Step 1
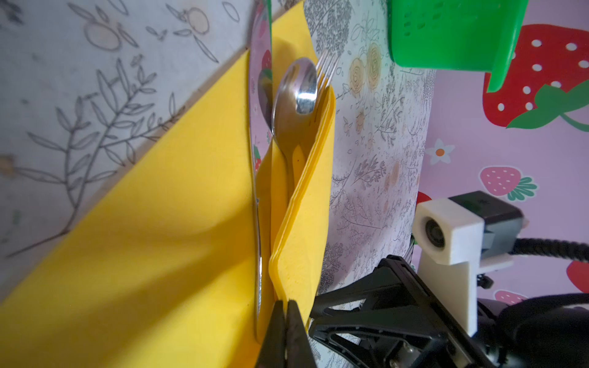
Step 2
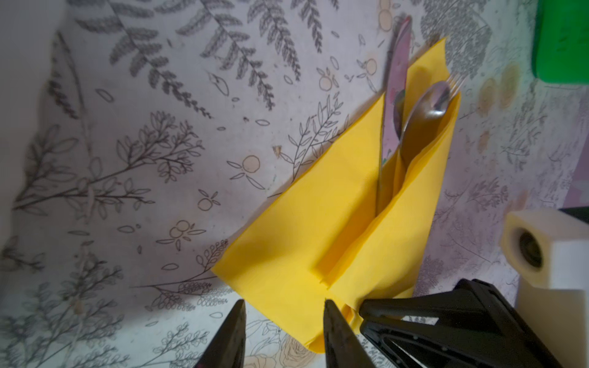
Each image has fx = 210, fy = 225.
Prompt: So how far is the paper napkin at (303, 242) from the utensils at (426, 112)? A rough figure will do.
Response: About 11 centimeters.

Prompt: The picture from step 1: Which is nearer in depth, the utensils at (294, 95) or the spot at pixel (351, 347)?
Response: The utensils at (294, 95).

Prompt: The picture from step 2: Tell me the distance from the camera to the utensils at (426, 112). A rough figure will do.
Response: About 13 centimeters.

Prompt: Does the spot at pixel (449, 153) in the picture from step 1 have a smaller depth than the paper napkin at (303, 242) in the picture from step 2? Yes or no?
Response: No.

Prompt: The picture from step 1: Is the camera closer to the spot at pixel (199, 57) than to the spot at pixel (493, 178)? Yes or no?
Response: Yes.

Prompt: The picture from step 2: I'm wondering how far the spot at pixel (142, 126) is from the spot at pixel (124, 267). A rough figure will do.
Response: About 5 centimeters.

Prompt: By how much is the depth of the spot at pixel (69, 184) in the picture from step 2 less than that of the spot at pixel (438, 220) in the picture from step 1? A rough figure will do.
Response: 6 centimeters.

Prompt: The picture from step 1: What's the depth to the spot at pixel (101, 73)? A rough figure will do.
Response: About 6 centimeters.

